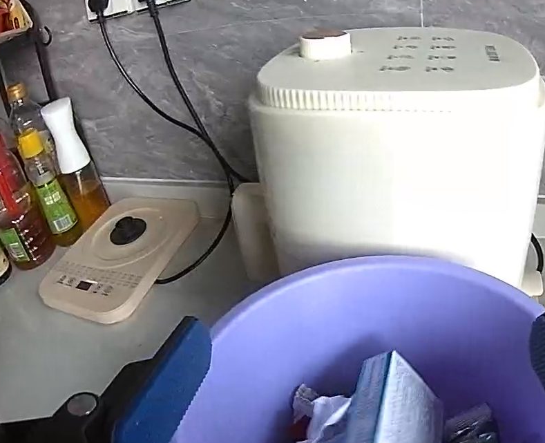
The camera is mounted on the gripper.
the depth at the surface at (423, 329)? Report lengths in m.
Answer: 0.238 metres
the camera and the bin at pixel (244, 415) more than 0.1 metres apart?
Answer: yes
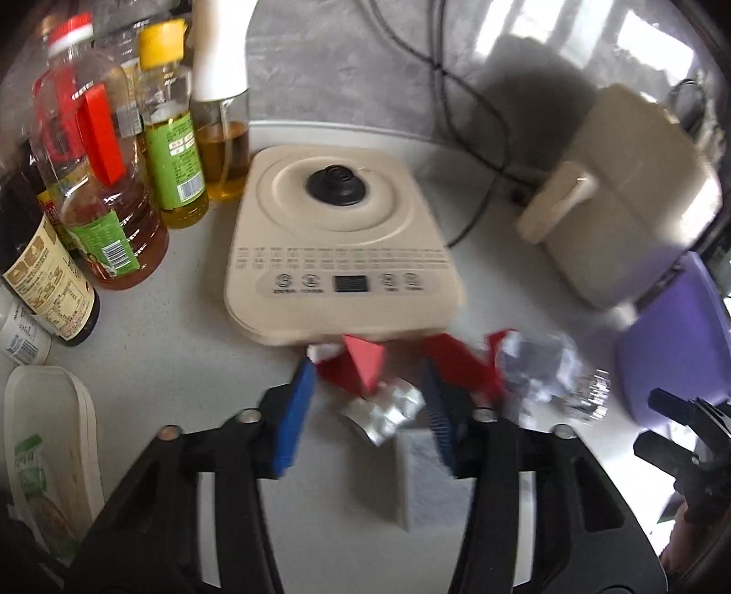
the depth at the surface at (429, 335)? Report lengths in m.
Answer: 0.189 metres
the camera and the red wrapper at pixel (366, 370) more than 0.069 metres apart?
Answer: yes
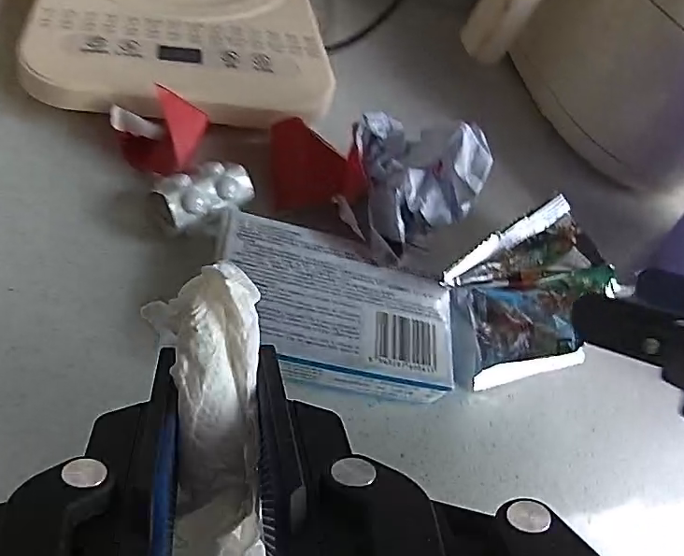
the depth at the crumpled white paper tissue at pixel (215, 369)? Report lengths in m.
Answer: 0.103 metres
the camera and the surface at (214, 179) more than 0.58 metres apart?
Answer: no
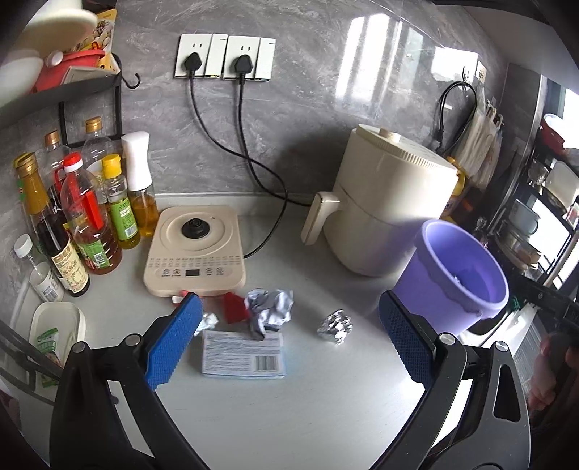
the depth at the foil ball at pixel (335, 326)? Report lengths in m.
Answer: 0.289 metres
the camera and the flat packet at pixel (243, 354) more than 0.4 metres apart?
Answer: no
